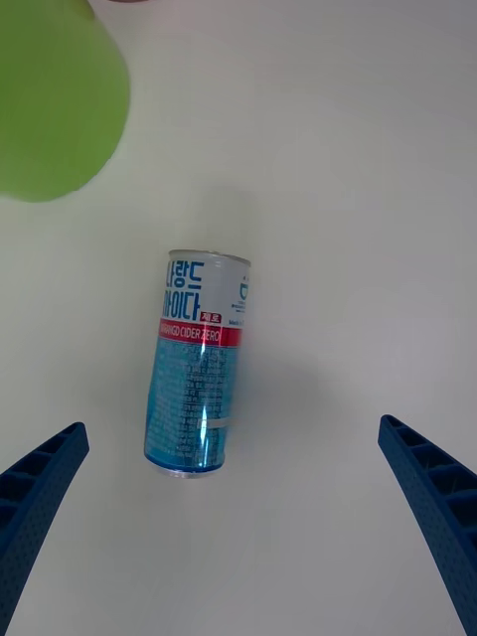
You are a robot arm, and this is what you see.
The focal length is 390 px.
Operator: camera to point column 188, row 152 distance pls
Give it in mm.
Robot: Its depth is about 258 millimetres.
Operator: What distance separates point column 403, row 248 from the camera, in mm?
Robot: I'd estimate 223 millimetres.
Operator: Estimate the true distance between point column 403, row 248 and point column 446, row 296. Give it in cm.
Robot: Around 3.6 centimetres.
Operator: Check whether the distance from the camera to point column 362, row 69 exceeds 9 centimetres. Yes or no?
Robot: yes
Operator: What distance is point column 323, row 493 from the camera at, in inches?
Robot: Its depth is about 8.9 inches.
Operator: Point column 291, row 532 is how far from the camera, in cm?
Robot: It's 23.0 centimetres away.
